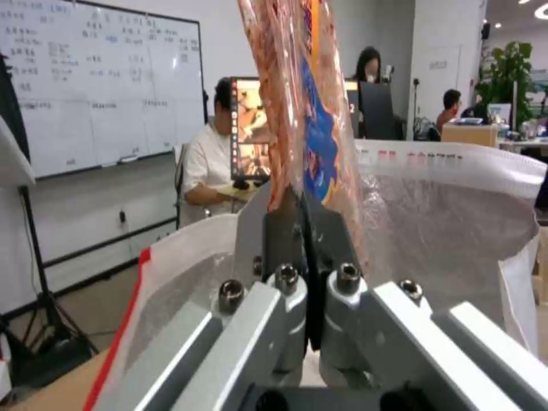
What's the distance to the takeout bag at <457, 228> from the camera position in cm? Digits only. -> 24.8
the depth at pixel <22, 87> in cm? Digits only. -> 190.8
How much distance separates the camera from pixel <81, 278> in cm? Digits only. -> 241.8
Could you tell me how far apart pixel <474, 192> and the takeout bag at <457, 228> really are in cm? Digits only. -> 2.7
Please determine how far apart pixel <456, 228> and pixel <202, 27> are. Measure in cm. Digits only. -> 328.1
